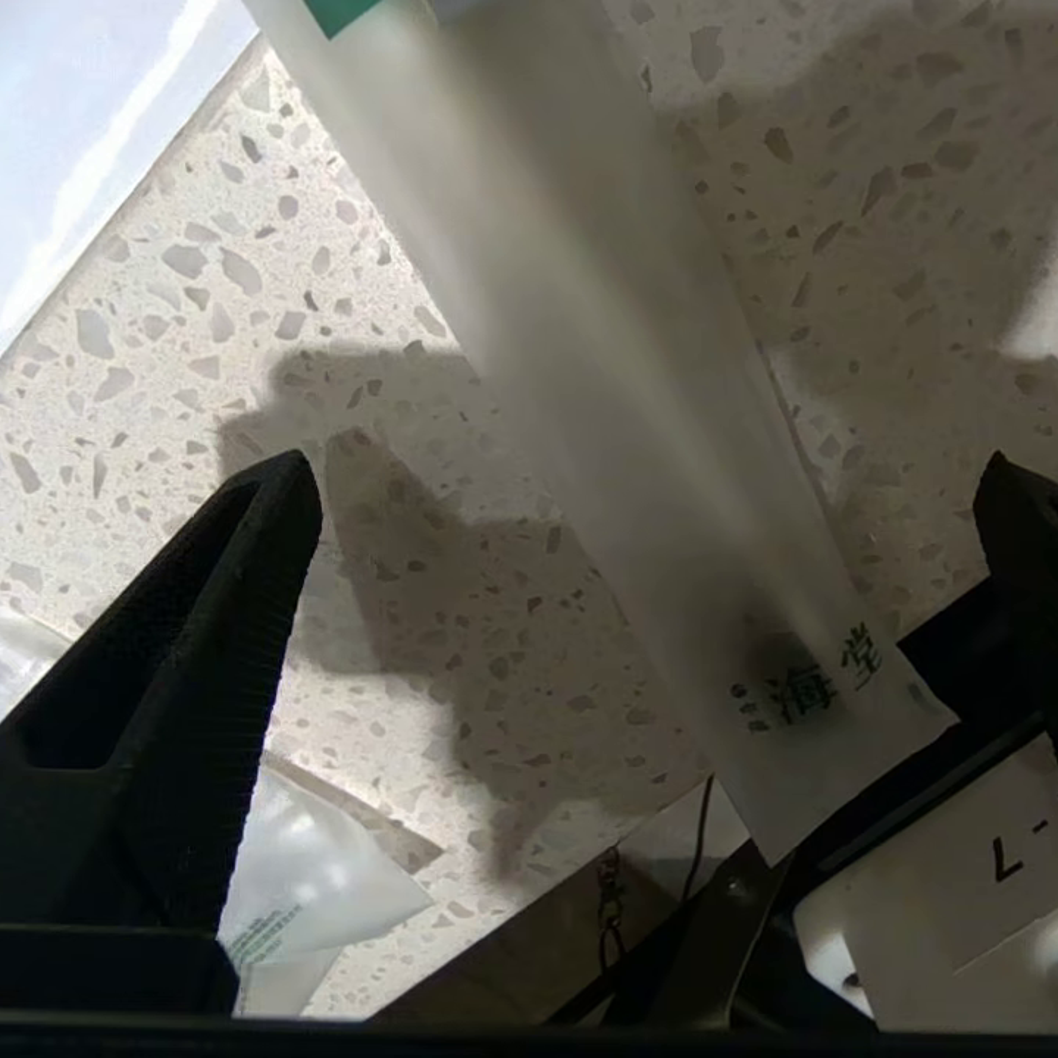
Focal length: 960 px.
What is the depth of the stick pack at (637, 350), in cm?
12.8
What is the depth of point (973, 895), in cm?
26.2
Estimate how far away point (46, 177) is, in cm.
24.3
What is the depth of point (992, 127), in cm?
12.0
